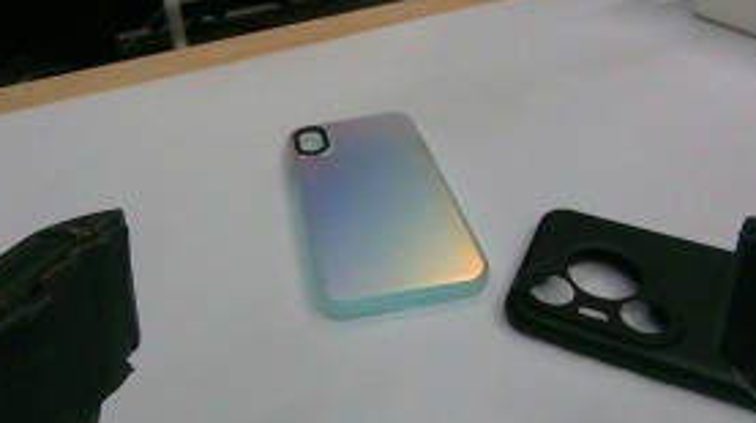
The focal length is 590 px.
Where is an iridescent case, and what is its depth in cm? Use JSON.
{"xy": [394, 246], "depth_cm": 26.9}
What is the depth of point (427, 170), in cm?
31.2
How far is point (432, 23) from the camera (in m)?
0.498
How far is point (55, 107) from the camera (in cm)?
39.5
